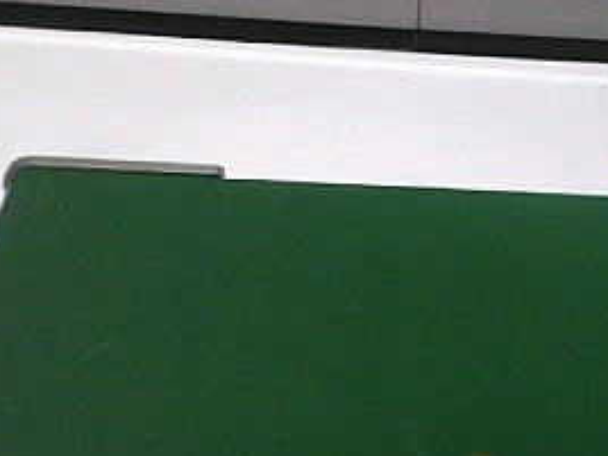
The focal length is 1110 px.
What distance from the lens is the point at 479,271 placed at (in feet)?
1.28

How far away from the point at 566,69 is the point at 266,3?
0.542ft

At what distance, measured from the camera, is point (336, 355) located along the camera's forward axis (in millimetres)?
362

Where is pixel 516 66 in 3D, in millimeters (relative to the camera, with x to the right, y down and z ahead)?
(115, -88, 604)

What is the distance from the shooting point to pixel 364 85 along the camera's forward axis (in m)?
0.59

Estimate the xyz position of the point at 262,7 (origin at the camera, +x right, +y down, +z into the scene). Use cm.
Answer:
(-2.1, -11.7, 61.3)

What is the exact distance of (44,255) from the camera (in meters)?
0.40

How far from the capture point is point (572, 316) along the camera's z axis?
372 millimetres

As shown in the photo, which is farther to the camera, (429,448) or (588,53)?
(588,53)

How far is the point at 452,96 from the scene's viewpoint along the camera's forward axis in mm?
584

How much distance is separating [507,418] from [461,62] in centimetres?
30.8

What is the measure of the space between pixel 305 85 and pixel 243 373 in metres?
0.26

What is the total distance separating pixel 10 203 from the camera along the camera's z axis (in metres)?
0.42

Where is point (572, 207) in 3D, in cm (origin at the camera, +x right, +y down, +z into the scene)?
(10.1, -0.8, 41.3)

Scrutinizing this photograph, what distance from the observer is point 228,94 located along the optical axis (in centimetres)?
58.5

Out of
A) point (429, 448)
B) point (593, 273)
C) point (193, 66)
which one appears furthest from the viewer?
point (193, 66)

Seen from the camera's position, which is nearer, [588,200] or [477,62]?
[588,200]

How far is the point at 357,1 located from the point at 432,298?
267 mm

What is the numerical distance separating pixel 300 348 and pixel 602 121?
27.3 cm

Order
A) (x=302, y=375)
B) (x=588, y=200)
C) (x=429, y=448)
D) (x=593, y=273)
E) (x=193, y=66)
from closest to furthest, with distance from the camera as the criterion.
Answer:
(x=429, y=448)
(x=302, y=375)
(x=593, y=273)
(x=588, y=200)
(x=193, y=66)

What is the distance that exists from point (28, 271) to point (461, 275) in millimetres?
147

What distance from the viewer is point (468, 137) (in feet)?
1.83

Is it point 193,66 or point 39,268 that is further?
point 193,66
